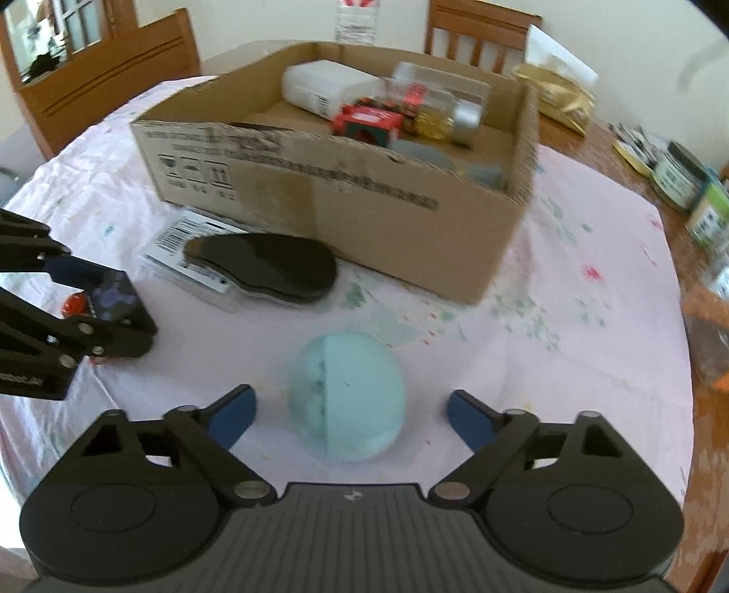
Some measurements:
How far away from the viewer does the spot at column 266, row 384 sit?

~15.8 centimeters

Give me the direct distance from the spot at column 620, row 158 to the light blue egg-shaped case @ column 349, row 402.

~50.8 centimeters

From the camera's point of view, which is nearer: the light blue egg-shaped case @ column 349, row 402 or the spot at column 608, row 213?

the light blue egg-shaped case @ column 349, row 402

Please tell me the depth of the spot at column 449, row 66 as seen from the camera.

~26.3 centimeters

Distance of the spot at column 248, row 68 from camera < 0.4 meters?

yep

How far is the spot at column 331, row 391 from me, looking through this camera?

~13.5 centimeters

